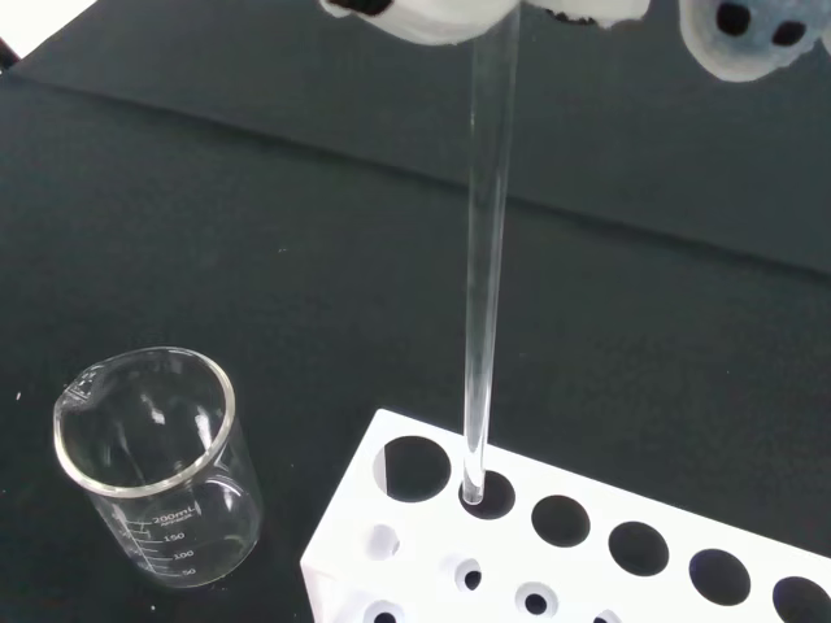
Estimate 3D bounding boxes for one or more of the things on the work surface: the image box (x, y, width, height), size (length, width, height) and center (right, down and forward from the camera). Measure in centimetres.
1. clear glass beaker: [53, 348, 209, 240], [6.8, 6.5, 9.8], [-10.5, 7.2, 35.0] cm

